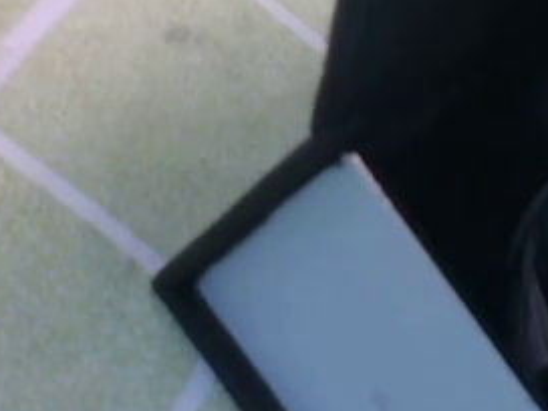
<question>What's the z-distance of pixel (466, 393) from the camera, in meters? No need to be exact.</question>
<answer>0.12 meters</answer>
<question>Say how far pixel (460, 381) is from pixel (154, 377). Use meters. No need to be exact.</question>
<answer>0.04 meters</answer>
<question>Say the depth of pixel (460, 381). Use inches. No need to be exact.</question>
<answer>5 inches</answer>
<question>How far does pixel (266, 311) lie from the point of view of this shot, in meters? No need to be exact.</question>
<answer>0.13 meters</answer>
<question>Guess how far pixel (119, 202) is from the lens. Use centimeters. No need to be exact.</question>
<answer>14 centimeters</answer>
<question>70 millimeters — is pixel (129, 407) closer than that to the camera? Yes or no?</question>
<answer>No</answer>
